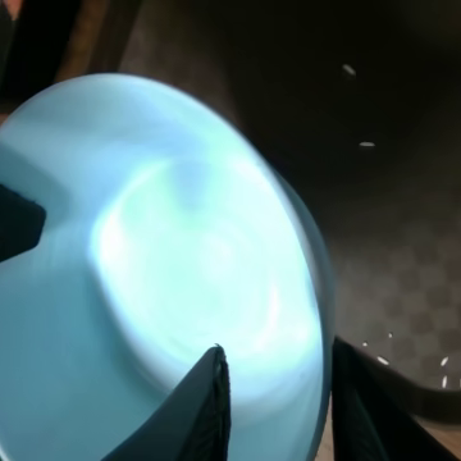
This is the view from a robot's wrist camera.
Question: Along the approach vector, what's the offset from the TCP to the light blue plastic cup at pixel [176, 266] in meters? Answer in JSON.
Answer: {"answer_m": 0.053}

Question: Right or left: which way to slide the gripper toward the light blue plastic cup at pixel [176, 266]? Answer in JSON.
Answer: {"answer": "left"}

